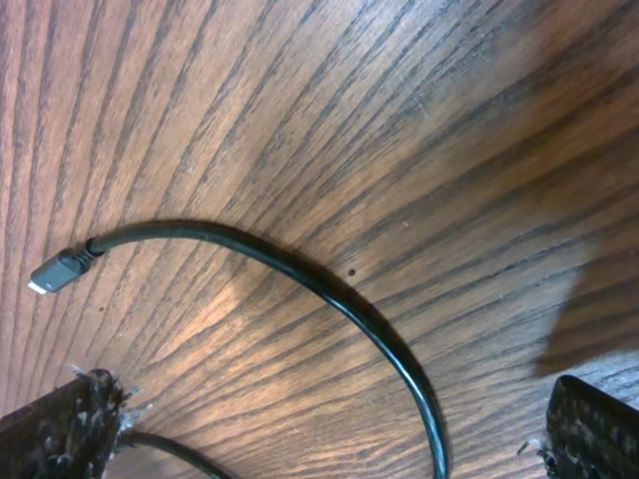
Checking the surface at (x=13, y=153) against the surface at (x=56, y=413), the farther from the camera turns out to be the surface at (x=13, y=153).
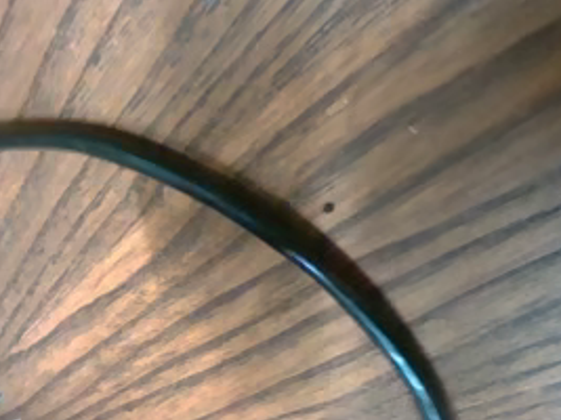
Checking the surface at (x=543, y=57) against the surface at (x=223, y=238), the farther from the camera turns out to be the surface at (x=223, y=238).
